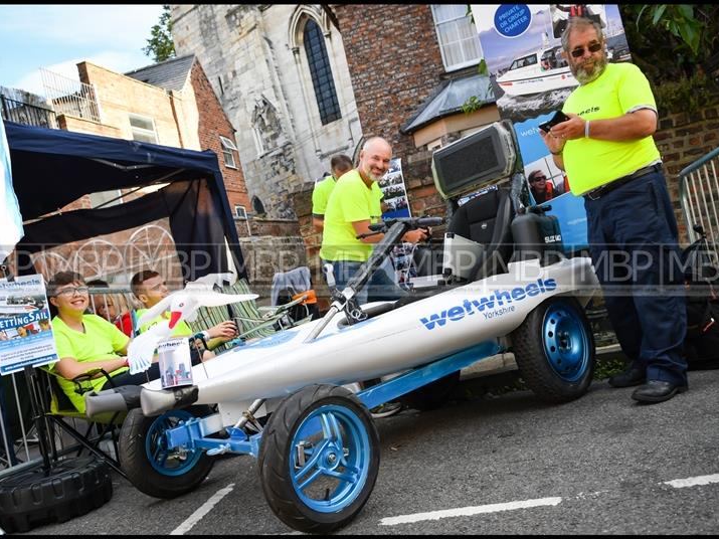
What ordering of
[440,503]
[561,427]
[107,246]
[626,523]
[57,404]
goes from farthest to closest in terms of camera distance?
1. [107,246]
2. [57,404]
3. [561,427]
4. [440,503]
5. [626,523]

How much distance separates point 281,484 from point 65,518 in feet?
5.70

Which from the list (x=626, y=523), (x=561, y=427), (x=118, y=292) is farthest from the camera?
(x=118, y=292)

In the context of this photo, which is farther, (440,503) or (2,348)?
(2,348)

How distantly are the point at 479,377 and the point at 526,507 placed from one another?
2313 mm

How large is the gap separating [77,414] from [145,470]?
4.29ft

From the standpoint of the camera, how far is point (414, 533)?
7.77 ft

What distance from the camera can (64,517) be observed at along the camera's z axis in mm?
3414

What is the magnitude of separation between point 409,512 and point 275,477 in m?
0.61

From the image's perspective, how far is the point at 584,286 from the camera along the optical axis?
4.15 meters

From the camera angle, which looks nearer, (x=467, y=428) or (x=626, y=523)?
(x=626, y=523)

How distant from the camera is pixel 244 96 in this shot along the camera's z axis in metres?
33.3

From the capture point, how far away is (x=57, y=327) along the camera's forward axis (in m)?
4.36

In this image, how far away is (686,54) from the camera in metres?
7.19

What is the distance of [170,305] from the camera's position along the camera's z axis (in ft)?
9.84

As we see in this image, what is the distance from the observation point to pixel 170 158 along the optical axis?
596cm

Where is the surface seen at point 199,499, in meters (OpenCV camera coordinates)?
(-0.82, 1.18, 3.33)

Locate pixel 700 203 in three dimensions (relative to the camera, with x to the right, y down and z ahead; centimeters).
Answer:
(284, -55, 543)

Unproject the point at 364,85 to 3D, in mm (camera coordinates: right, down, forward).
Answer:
(132, -4862, 17159)

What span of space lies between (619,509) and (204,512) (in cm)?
186

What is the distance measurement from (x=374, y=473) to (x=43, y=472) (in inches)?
79.8

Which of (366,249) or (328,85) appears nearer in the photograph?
(366,249)

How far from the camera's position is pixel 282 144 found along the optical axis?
31957 mm
